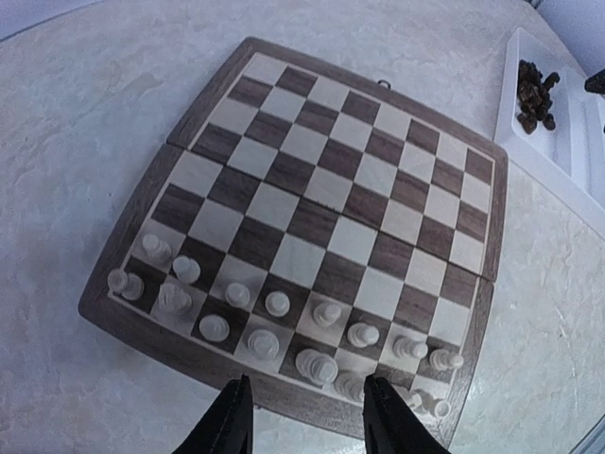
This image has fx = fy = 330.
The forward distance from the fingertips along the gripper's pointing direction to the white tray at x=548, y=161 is 23 cm.
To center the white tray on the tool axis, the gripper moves 26 cm right and 2 cm up.
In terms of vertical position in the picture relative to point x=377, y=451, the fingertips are further up.
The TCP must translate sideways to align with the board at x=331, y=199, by 2 cm right.
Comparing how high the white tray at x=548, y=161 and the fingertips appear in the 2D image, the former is higher.
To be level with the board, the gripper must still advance 16 cm.
